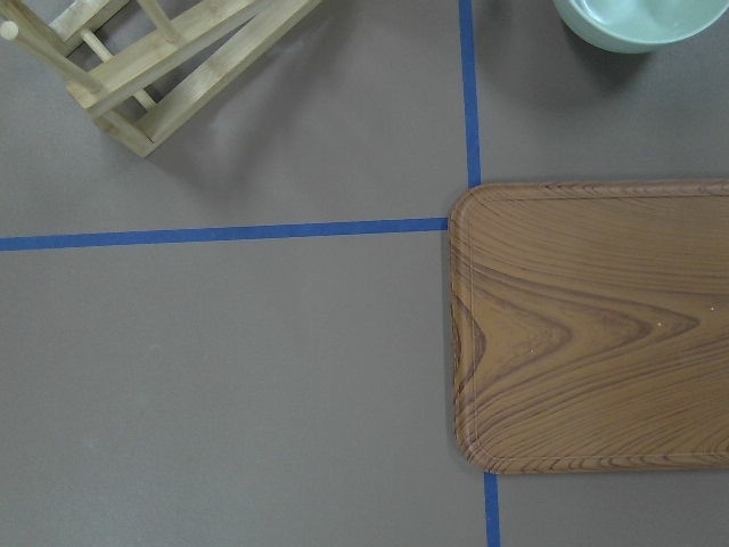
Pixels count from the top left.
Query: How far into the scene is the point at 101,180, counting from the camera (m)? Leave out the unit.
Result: 0.412
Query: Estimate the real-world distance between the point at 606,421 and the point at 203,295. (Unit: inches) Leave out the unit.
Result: 12.5
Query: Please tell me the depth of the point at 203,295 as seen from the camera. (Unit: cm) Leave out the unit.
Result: 40.8
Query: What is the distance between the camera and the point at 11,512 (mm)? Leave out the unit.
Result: 401
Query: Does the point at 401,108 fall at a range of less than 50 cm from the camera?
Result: yep
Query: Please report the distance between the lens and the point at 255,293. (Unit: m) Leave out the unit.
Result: 0.408
